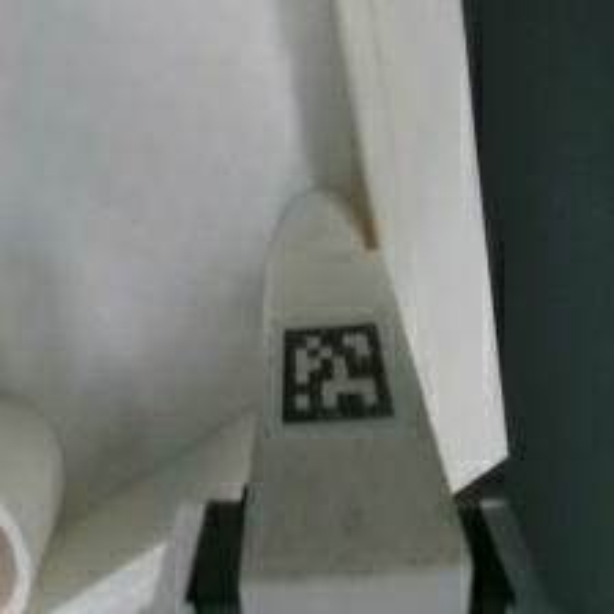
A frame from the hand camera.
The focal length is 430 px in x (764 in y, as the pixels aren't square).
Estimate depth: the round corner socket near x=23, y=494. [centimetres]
About 13.8 cm
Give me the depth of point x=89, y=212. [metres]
About 0.137 m
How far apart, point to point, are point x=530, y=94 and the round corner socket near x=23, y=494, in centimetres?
About 17.7 cm
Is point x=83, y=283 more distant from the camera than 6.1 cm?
Yep
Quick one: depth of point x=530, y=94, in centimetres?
About 14.0 cm
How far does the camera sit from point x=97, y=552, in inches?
About 5.7 in
